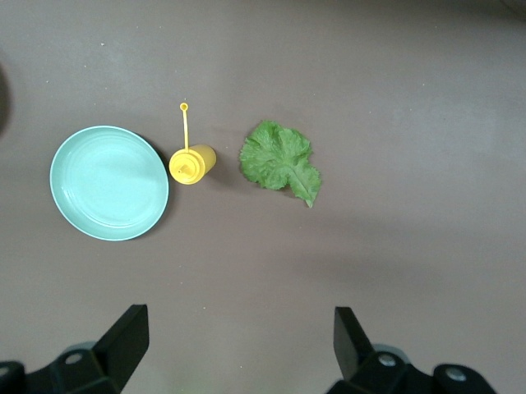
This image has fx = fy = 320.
What direction, left or right, puts the gripper in line with the leaf? -> right
how far ahead along the gripper direction is the leaf
Report lengths in cm. Digits only. -> 38.3
up or down in the cam view to aim at the leaf -> up
